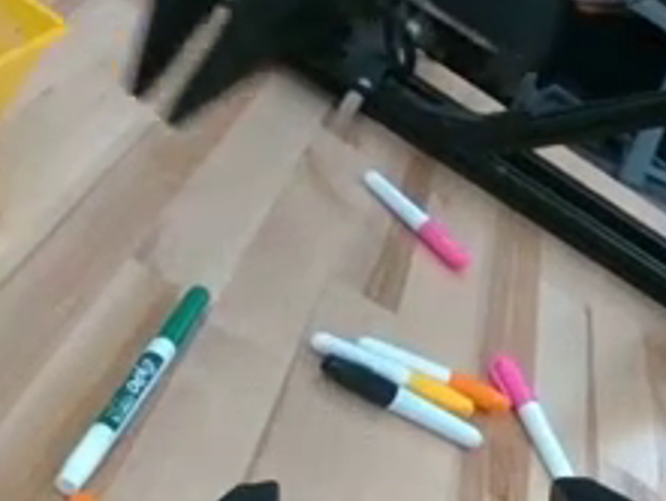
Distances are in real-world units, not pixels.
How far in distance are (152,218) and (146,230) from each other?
0.012 metres

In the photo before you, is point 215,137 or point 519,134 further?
point 519,134

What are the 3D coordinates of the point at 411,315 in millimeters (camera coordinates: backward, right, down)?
(-538, 43, 36)

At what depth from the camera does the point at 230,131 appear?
1.937 feet

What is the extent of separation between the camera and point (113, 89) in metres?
0.559

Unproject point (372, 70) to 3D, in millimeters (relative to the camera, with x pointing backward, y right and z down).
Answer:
(-709, 27, -125)

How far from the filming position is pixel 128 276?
439 mm

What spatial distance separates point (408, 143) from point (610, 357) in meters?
0.210

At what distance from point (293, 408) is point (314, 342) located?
0.049m

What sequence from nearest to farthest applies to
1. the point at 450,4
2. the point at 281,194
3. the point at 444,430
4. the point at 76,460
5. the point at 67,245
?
the point at 450,4 → the point at 76,460 → the point at 67,245 → the point at 444,430 → the point at 281,194

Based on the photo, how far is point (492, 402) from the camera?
0.497 m

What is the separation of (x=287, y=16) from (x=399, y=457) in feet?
0.691

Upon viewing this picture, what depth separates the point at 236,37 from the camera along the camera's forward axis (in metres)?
0.324

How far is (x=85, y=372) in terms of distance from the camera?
15.01 inches

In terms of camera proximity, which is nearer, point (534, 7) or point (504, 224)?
point (534, 7)

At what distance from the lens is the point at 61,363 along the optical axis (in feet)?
1.239

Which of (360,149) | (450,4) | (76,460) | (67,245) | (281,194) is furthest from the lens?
(360,149)

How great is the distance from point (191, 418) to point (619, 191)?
54.5 cm

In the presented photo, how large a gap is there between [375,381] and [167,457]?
0.395 ft

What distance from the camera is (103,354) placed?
0.394 meters

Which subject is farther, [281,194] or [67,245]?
[281,194]

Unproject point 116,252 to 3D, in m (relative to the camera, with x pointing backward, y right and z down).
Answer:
(-0.448, -0.099, 0.001)

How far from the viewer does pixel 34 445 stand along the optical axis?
1.118ft
